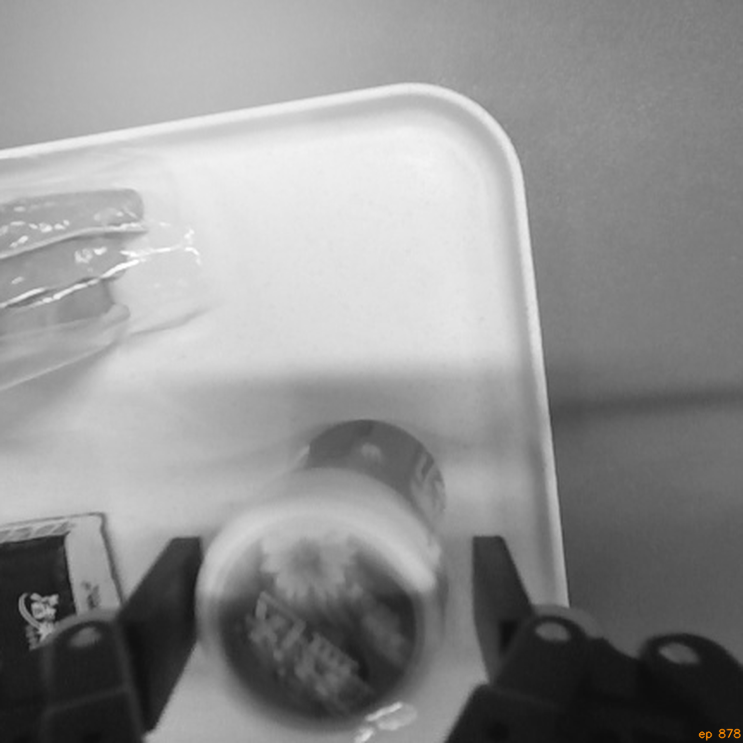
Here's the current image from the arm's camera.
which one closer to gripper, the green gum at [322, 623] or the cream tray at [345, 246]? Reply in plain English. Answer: Checking the green gum at [322, 623] against the cream tray at [345, 246], the one nearer my gripper is the green gum.
